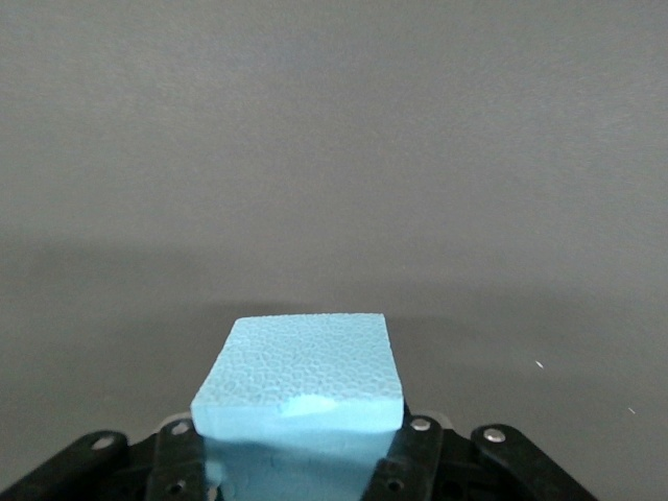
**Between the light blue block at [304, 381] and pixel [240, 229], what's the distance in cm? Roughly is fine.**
roughly 12cm

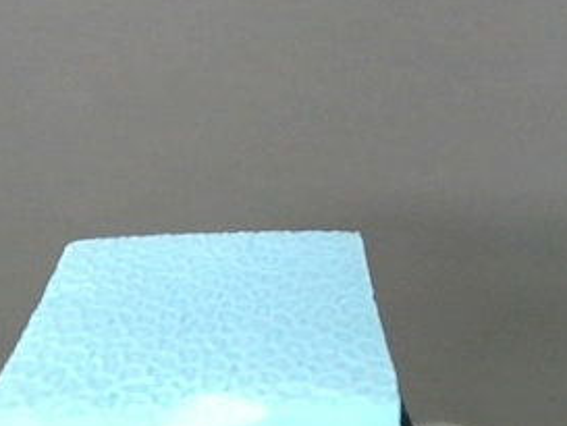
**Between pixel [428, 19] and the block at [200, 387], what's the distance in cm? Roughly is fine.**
roughly 46cm

